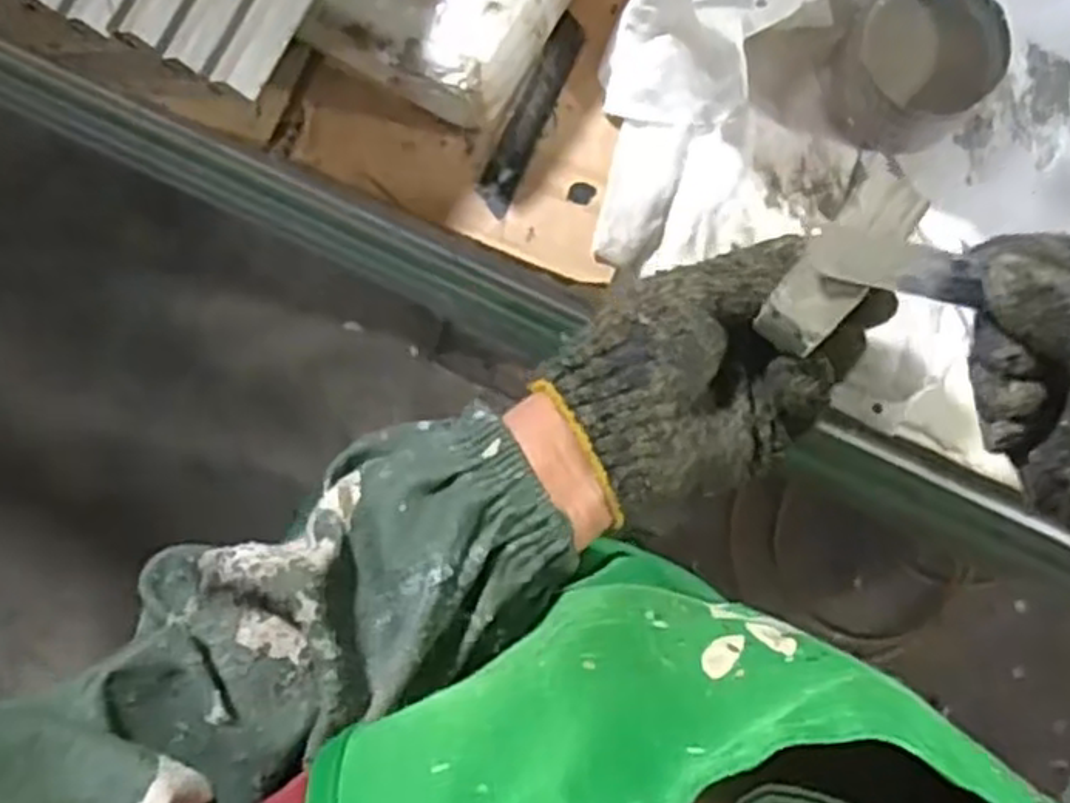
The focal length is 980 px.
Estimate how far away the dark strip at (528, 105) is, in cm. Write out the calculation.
Opposite edges: (575, 19), (486, 207)
Actual span ≈ 9.4 cm
Apparent span = √((575 − 486)² + (207 − 19)²) = 208 px
Depth = focal length × actual span / apparent span = 980 × 9.4 / 208 = 44.3 cm
